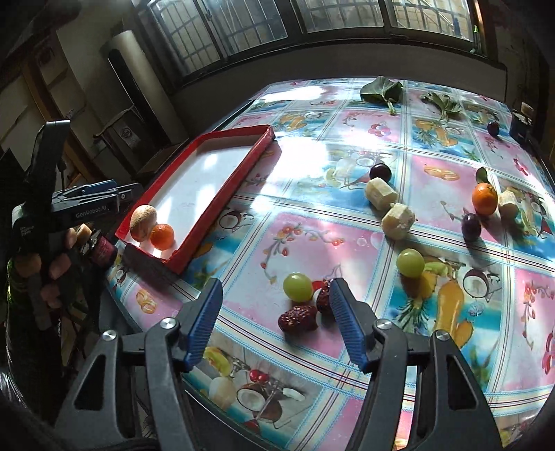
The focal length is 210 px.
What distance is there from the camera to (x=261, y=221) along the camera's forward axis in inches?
10.10

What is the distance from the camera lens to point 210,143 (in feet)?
1.467

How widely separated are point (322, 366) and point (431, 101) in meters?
0.554

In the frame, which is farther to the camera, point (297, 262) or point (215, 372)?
point (297, 262)

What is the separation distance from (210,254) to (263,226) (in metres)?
0.074

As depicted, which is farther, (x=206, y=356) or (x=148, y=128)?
(x=148, y=128)

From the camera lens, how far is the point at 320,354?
14.4 cm

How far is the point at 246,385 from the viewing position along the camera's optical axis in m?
0.139

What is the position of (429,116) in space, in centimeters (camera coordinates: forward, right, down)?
(30.1, 31.3, -22.7)

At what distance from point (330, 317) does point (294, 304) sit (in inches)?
1.33

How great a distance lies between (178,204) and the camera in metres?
0.341

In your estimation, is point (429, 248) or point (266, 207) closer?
point (429, 248)

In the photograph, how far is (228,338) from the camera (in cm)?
17.3

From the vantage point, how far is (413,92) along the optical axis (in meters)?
0.363

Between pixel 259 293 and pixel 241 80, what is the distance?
5.451 feet

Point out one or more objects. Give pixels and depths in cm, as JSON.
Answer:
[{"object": "orange", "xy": [162, 236], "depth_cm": 25.6}, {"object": "kiwi", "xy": [142, 222], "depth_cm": 28.9}, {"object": "green grape", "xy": [297, 286], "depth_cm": 17.0}]

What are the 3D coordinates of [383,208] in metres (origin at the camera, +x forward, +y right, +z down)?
(0.202, 0.112, -0.021)

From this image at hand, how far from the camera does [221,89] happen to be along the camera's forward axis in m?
1.448
